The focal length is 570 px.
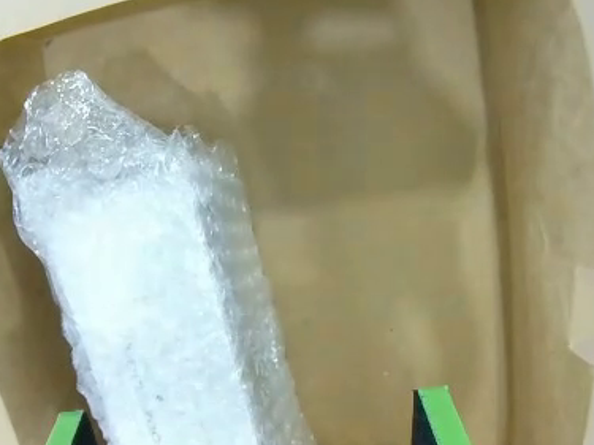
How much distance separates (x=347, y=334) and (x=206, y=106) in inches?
4.41

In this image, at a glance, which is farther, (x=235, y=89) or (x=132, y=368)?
(x=235, y=89)

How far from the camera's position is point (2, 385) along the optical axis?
6.45 inches

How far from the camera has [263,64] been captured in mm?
220

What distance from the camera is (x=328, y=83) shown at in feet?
0.725

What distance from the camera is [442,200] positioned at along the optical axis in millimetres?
230

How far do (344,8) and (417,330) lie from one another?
5.36 inches

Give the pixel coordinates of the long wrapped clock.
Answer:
(154, 341)

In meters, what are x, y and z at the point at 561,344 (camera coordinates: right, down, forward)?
(0.089, 0.039, 0.176)

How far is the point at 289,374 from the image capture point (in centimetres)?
24.4

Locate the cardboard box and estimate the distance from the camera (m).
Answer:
[534, 179], 0.185 m

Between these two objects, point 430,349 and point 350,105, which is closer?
point 350,105

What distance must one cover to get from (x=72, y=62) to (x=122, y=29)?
1.02 inches

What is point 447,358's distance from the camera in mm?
245

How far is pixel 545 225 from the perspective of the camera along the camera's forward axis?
0.598 ft

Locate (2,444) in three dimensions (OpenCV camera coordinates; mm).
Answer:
(-100, 75, 168)

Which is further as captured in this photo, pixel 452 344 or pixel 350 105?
pixel 452 344

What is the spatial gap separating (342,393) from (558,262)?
0.385 ft

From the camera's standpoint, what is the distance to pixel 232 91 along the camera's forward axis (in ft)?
0.732
